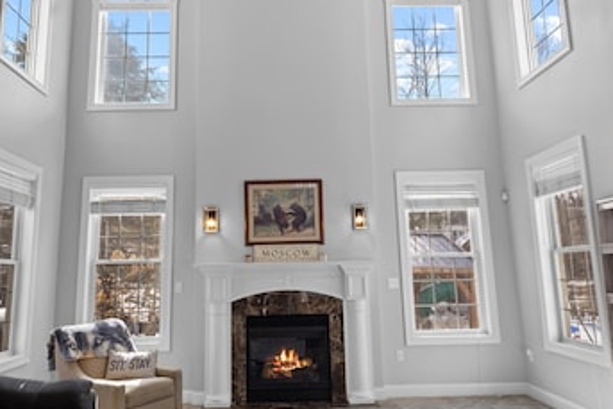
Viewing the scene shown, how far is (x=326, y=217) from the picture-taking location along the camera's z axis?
19.8 ft

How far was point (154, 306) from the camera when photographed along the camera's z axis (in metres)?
6.01

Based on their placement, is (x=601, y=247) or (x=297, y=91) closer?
(x=601, y=247)

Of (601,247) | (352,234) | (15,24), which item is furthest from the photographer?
(352,234)

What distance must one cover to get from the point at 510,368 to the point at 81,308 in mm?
4782

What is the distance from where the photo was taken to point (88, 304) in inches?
232

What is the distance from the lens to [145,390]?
4.49 m

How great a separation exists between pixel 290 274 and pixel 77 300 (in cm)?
237

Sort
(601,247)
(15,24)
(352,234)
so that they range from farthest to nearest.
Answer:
1. (352,234)
2. (15,24)
3. (601,247)

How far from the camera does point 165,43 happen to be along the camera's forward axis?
6.42m

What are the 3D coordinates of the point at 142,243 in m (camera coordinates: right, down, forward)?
(-1.91, 0.44, 6.08)

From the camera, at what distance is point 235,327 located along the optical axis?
5.73 m

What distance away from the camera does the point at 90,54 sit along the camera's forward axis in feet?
20.4

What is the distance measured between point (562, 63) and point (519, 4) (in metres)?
1.28

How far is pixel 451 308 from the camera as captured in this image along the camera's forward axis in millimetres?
6244

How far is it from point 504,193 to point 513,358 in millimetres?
1826

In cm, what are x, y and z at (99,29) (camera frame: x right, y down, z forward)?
(-257, -218, 634)

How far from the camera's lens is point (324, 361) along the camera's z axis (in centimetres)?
581

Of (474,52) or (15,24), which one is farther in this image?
(474,52)

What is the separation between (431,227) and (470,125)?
4.29 ft

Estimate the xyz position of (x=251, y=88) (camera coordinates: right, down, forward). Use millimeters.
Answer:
(-664, -1386, 6183)

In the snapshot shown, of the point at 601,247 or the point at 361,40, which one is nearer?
the point at 601,247

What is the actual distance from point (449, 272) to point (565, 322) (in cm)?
131
